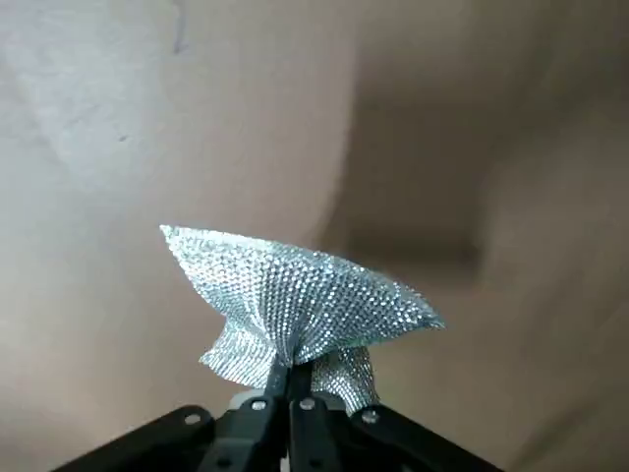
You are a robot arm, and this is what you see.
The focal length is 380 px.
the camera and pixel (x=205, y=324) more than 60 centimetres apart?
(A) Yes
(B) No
B
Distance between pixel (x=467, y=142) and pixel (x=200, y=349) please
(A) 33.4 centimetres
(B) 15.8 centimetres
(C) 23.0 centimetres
C
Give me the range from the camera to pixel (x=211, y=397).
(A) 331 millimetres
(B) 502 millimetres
A
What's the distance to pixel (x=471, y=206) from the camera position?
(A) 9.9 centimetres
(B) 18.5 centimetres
B
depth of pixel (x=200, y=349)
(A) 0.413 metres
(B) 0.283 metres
B
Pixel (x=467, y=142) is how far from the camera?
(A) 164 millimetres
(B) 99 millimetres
A
